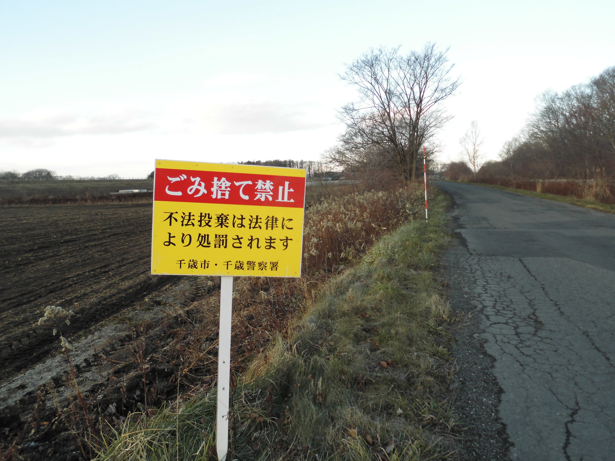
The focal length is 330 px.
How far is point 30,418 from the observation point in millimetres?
2799

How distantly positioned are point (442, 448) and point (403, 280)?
3101mm

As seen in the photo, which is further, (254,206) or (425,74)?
(425,74)

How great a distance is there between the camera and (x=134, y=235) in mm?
12492

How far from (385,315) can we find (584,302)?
2.57 meters

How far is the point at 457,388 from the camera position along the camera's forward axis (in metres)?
2.62

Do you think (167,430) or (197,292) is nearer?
(167,430)

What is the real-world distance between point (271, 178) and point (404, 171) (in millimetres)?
27405

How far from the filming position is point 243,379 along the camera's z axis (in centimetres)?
289

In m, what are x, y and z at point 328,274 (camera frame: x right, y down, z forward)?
(0.36, 0.77, 5.83)

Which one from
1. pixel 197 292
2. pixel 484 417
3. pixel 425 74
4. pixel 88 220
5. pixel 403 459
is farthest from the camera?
pixel 425 74

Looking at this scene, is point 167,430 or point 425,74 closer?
point 167,430

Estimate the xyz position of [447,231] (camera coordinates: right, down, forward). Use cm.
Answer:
(395, 4, 943)

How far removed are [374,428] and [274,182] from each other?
67.3 inches

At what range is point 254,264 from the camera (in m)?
2.11

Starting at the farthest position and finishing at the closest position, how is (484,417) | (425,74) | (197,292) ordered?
(425,74) > (197,292) > (484,417)

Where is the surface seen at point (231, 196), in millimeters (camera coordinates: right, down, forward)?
(-465, -210, 2051)

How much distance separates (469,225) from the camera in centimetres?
1061

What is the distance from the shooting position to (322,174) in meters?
19.2

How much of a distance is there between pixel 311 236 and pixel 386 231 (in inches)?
113

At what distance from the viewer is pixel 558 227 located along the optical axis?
9406mm

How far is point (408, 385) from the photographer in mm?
2660

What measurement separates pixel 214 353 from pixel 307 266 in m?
2.36
